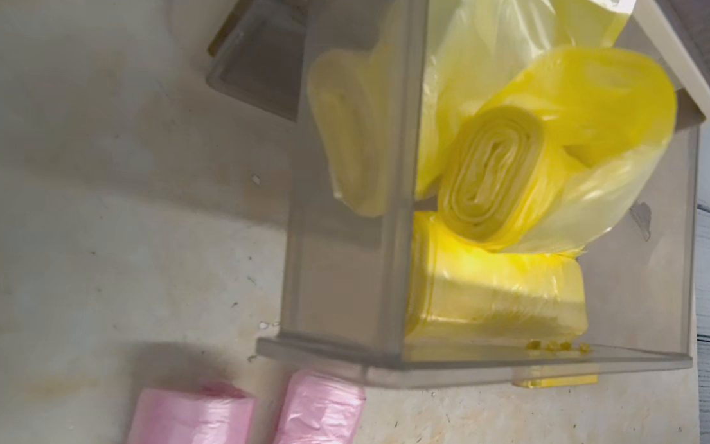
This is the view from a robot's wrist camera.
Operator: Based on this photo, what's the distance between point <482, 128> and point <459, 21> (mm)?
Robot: 27
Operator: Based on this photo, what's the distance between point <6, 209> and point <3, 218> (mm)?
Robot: 3
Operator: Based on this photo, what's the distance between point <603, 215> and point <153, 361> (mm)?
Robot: 177
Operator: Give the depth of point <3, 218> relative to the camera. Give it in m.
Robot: 0.18
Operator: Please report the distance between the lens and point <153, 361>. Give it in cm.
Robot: 19
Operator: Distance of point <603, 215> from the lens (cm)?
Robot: 12
